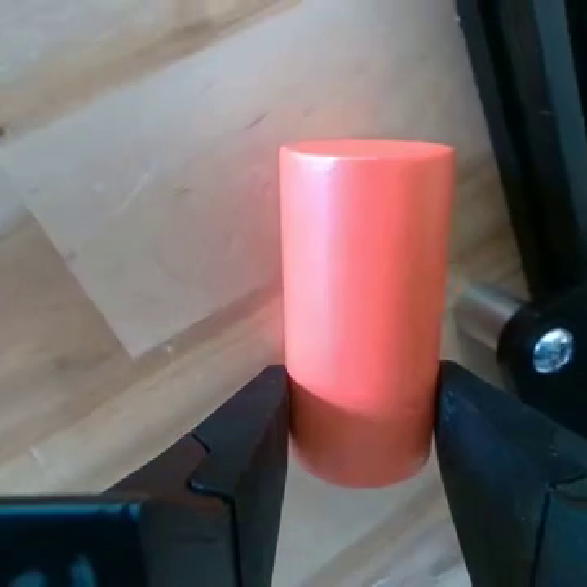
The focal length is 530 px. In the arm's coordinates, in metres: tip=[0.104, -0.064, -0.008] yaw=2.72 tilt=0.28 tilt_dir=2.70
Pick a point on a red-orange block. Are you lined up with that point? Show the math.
Red-orange block: at (366, 310)
Where the gripper would land: (361, 386)
Offset right in the image ≈ -0.005 m
Offset up in the image ≈ 0.023 m
Image right, in the arm's axes = (cos(yaw), sin(yaw)) = (cos(2.72), sin(2.72)) = (-0.912, 0.409)
Image up, in the arm's axes = (-sin(yaw), cos(yaw)) = (-0.409, -0.912)
Move = offset right × image right + offset up × image up = -0.005 × (-0.912, 0.409) + 0.023 × (-0.409, -0.912) = (-0.005, -0.023) m
Goal = tip + move = (0.104, -0.064) + (-0.005, -0.023) = (0.099, -0.087) m
Length of the move = √((-0.005)² + (-0.023)²) = 0.024 m
Lined up (within 0.02 m)? 0.024 ≥ 0.02, so no
